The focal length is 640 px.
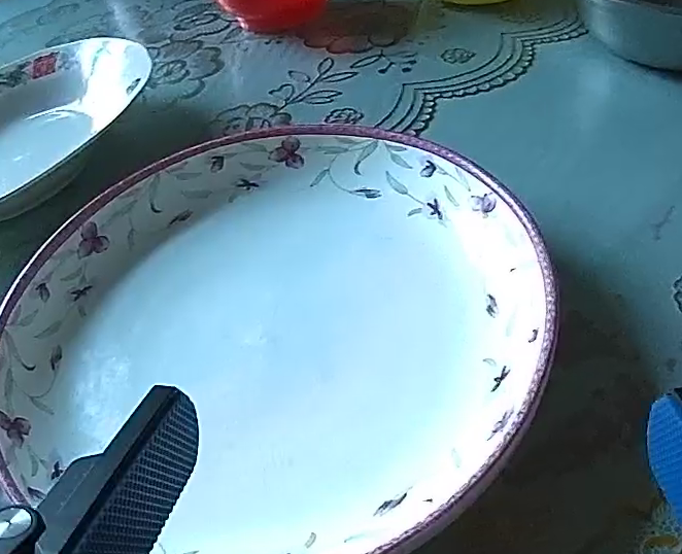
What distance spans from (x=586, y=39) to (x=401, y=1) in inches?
6.01

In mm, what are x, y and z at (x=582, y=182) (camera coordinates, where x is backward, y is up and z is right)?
(-269, 42, 109)

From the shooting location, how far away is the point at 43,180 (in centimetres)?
28.4

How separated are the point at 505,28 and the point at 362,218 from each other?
0.219 m

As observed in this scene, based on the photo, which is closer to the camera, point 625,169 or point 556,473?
point 556,473

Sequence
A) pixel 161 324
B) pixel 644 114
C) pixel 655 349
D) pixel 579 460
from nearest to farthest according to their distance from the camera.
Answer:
pixel 579 460 < pixel 655 349 < pixel 161 324 < pixel 644 114

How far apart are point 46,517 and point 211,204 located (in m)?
0.210

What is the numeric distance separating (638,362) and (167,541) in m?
0.163

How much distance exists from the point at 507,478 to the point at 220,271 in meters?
0.136

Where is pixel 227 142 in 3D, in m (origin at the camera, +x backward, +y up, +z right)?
(-0.279, 0.059, -0.052)

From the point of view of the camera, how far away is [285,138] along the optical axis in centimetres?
27.8

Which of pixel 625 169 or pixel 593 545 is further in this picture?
pixel 625 169

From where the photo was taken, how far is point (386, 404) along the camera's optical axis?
19.7 cm

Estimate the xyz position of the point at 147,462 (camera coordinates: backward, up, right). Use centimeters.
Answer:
(-9.7, -3.0, -3.2)

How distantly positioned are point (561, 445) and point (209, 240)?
0.163 metres

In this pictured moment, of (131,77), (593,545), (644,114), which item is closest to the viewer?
(593,545)

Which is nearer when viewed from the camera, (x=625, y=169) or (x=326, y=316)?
(x=326, y=316)

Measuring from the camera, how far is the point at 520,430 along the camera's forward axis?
0.521ft

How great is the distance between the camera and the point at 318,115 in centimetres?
34.4

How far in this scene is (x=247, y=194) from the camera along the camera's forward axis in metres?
0.279

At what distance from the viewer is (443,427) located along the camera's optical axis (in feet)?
0.607

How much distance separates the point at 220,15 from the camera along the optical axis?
48.4 cm

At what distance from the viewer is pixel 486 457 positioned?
0.515ft
